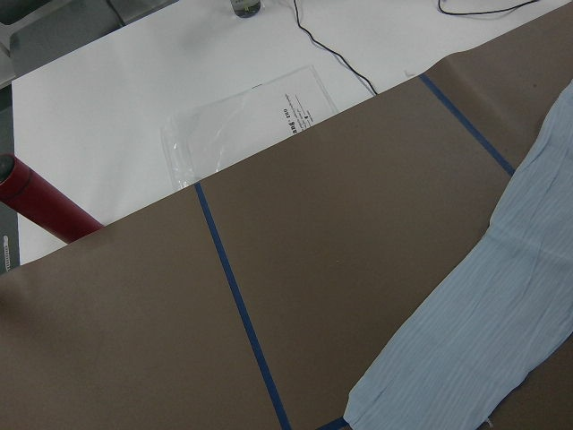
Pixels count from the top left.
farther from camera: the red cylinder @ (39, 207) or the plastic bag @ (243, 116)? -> The plastic bag, it's more distant.
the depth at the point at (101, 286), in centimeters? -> Depth: 60.5 cm.
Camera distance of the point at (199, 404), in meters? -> 0.496 m from the camera.
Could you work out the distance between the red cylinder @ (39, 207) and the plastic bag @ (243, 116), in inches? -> Straight line: 16.0 in.
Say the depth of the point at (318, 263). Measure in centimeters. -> The depth is 55.0 cm.
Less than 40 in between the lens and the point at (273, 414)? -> yes
